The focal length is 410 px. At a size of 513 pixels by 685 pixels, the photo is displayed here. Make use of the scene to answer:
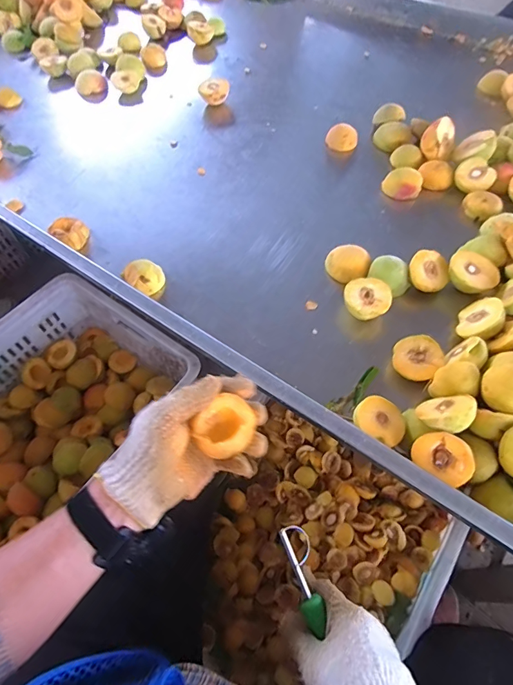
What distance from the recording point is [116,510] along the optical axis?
336 mm

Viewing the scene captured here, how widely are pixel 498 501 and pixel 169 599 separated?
1.280 feet

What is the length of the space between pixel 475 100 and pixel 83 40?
0.924 m

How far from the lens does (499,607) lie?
70.6 centimetres

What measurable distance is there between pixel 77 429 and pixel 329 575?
0.542 m

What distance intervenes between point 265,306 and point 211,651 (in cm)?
46.3

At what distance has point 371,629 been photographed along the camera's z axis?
0.352m

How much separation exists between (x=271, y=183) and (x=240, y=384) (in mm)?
477

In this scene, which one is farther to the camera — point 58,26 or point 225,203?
point 58,26

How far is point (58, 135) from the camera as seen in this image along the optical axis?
821mm

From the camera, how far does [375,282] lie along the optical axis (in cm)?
57.4

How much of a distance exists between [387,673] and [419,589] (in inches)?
10.00

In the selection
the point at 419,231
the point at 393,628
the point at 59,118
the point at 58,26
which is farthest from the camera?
the point at 58,26

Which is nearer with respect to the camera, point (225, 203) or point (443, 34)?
point (225, 203)

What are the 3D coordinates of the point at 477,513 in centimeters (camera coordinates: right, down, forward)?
(21.8, 16.8, 40.5)

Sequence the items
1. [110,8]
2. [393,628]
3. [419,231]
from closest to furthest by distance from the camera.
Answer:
1. [393,628]
2. [419,231]
3. [110,8]

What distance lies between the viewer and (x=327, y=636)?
1.160 feet

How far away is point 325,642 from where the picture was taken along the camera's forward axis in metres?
0.350

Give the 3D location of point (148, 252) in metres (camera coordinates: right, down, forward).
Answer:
(-0.172, -0.144, 0.656)

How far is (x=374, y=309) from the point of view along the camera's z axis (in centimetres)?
55.6

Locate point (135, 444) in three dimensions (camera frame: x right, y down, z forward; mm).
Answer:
(-102, 86, 345)

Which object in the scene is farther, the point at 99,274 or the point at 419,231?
the point at 419,231

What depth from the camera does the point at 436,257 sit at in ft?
1.950
